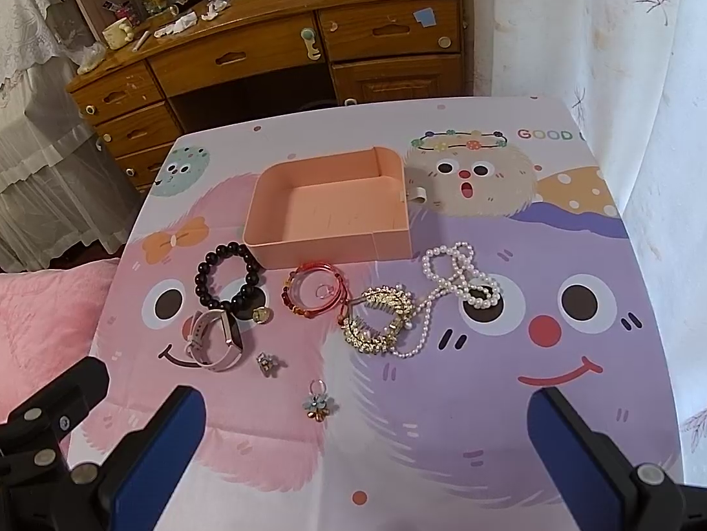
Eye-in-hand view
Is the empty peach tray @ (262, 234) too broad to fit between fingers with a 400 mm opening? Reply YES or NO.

NO

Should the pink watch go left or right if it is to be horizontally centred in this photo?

right

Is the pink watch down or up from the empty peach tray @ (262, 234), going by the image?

down

